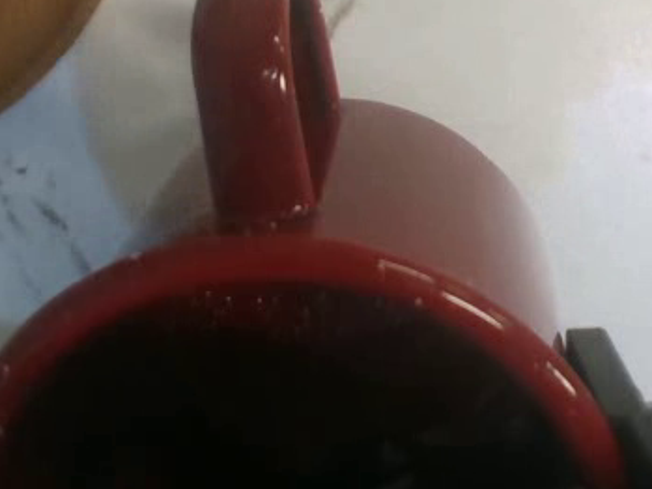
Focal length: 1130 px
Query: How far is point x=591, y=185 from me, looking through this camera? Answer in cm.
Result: 26.0 cm
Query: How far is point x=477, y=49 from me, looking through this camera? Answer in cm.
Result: 25.5 cm
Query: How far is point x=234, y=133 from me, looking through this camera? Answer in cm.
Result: 13.8 cm
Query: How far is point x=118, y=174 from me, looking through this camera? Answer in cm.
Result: 25.9 cm
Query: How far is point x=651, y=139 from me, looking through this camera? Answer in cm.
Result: 25.8 cm
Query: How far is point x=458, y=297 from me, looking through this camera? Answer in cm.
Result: 13.1 cm
